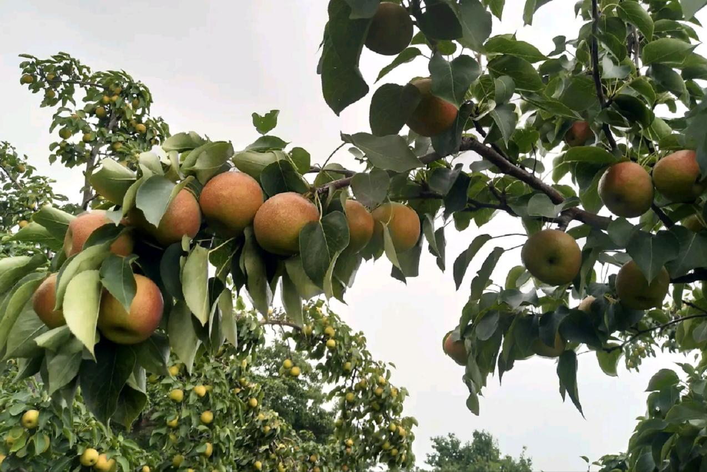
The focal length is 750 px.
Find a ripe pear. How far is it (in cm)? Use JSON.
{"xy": [172, 219], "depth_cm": 79.4}
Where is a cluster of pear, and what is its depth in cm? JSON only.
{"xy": [225, 222], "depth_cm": 83.5}
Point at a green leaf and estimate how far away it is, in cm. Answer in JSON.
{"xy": [83, 306], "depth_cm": 70.2}
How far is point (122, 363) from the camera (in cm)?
78.5
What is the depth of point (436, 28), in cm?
81.2
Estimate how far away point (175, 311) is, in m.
0.824
